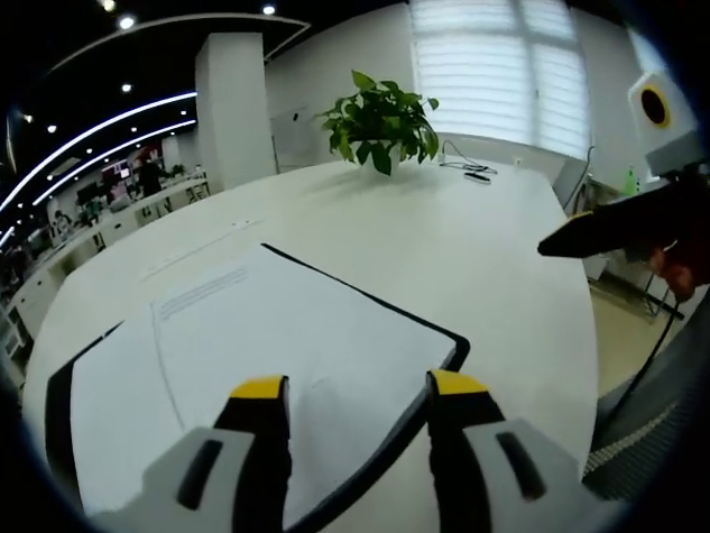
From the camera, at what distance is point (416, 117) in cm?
60.8

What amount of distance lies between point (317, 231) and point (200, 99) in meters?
3.087

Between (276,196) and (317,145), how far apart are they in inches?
100.57

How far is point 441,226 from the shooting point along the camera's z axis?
1.210 ft

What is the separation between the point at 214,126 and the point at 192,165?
478.0 centimetres

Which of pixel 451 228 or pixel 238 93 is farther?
pixel 238 93

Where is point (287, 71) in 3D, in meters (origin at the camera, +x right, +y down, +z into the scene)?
(-1.048, -3.014, 2.605)

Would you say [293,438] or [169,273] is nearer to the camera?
[293,438]

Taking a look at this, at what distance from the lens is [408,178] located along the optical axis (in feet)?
2.376

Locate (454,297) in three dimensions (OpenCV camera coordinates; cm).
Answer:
(9.8, 3.1, 21.6)

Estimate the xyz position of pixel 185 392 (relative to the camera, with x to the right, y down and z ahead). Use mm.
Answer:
(-127, 94, 124)

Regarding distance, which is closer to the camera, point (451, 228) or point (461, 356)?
point (461, 356)

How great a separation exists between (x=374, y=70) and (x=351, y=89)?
14.96 inches

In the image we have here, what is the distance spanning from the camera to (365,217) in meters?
0.419

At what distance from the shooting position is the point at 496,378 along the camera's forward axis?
0.135 meters

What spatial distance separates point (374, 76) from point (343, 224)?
2.585m

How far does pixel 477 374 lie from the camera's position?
0.466ft

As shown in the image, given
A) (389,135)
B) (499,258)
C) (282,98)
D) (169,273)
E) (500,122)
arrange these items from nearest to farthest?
(499,258) → (169,273) → (389,135) → (500,122) → (282,98)

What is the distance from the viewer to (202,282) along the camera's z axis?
0.819 ft

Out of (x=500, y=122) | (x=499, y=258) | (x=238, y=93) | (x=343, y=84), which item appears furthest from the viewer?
(x=343, y=84)

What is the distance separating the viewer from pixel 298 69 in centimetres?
247.1

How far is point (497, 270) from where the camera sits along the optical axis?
248 millimetres
